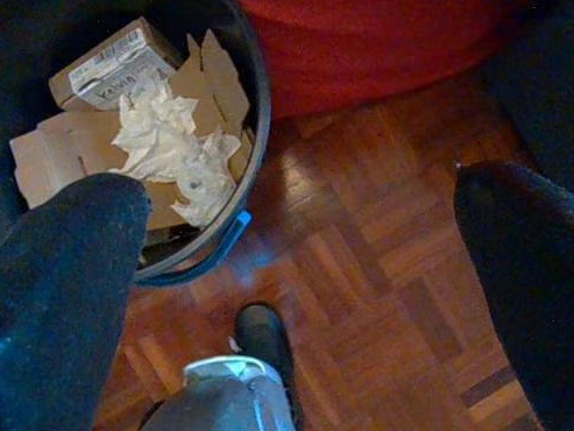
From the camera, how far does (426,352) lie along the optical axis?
0.636 metres

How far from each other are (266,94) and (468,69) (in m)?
0.384

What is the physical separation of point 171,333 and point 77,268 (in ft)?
2.009

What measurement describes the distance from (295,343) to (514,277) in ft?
1.921

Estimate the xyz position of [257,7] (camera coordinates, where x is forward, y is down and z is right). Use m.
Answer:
(0.369, -0.164, -0.023)

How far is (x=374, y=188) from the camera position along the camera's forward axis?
63.8cm

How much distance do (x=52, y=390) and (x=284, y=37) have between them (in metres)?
0.389

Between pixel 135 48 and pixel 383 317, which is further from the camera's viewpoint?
pixel 383 317

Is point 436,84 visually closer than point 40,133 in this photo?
No

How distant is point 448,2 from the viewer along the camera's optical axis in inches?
17.58

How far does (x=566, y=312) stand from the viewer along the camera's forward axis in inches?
2.61

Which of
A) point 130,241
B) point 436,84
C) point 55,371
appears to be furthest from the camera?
point 436,84

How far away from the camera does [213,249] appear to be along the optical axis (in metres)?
0.394

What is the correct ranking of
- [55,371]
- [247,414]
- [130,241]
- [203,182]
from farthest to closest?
[203,182], [247,414], [130,241], [55,371]

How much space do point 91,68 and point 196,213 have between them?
0.618ft

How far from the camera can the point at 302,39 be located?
0.412 meters

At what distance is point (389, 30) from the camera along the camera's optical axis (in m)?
0.442

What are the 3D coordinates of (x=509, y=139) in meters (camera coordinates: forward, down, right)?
(0.631, -0.105, 0.304)

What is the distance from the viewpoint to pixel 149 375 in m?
0.651

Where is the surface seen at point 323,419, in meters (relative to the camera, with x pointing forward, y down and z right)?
(0.639, 0.282, 0.049)

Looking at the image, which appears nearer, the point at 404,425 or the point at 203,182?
the point at 203,182

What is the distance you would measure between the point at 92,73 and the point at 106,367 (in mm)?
468

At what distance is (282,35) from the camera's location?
40.4cm
